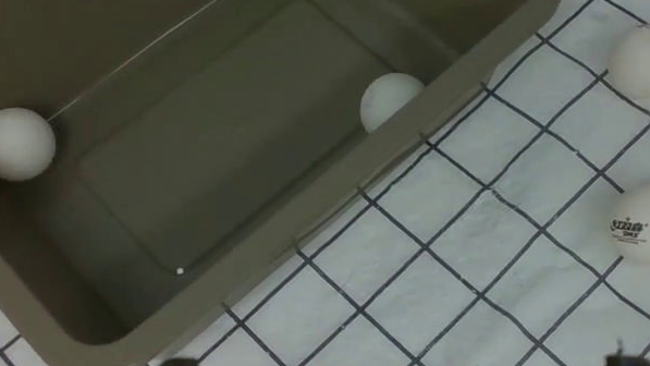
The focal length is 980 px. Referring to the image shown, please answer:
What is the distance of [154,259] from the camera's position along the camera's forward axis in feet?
1.75

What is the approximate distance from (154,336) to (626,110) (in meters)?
0.29

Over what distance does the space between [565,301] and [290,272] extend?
0.469ft

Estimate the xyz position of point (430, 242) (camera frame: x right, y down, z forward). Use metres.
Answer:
(0.056, 0.031, 0.516)

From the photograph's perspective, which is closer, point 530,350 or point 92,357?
point 92,357

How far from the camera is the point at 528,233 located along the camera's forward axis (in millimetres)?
510

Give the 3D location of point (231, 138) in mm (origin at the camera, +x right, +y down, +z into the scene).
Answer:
(-53, -25, 565)

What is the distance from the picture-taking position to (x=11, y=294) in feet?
1.42

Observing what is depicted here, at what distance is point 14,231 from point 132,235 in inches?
2.42

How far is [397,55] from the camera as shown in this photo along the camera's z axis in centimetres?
58.1

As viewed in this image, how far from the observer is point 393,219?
20.70 inches

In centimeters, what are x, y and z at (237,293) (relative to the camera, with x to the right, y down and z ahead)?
(-4.5, 5.7, 51.0)

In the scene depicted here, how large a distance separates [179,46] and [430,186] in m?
0.18

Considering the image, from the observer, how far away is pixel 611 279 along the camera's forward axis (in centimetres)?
49.3

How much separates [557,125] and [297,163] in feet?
0.48

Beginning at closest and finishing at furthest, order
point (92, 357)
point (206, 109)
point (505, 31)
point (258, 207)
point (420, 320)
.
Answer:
1. point (92, 357)
2. point (505, 31)
3. point (420, 320)
4. point (258, 207)
5. point (206, 109)

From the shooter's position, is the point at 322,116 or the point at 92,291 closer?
the point at 92,291

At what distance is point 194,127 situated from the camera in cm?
57.1

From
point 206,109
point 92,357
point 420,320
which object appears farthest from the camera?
point 206,109

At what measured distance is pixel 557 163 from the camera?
20.81 inches

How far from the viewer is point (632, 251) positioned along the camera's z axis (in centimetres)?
47.4

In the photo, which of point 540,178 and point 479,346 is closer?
point 479,346

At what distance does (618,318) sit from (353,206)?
0.15 m
